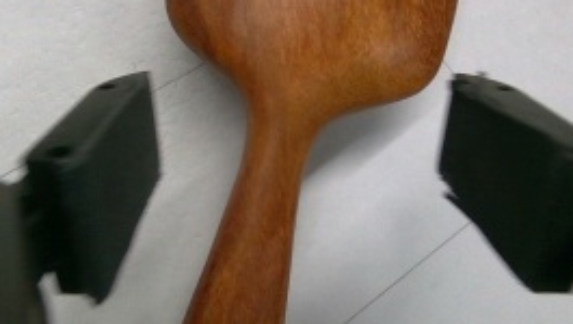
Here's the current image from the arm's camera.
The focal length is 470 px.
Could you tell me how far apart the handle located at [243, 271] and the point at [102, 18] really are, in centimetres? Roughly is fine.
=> 10 centimetres
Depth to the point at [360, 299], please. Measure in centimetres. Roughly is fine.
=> 15 centimetres
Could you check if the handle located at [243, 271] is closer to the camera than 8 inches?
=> yes
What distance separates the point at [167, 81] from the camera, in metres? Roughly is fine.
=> 0.15 metres
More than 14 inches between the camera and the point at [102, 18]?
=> no
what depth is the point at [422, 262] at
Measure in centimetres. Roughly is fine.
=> 15 centimetres
